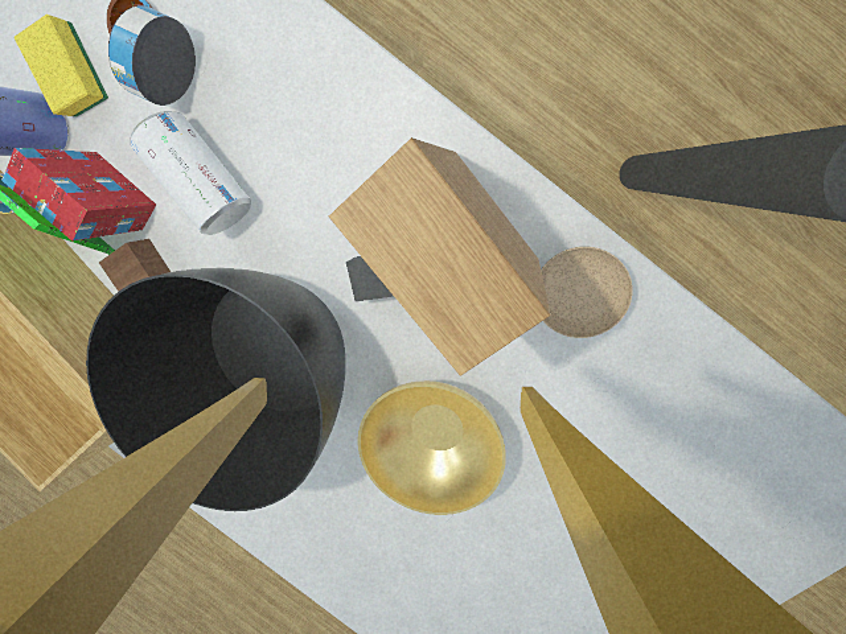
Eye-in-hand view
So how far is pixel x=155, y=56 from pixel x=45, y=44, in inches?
6.6

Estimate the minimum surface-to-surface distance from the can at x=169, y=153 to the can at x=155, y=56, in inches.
0.3

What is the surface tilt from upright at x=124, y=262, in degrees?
90

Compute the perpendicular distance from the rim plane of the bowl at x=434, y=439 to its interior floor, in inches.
2.1

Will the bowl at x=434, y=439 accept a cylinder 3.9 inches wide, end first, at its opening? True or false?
true

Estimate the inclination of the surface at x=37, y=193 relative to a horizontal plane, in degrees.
0

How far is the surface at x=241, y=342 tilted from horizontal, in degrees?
0

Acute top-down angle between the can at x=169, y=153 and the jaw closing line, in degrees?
50

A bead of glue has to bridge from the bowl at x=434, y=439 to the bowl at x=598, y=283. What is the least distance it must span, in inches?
4.4

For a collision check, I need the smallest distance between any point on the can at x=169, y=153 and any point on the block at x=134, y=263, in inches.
3.7

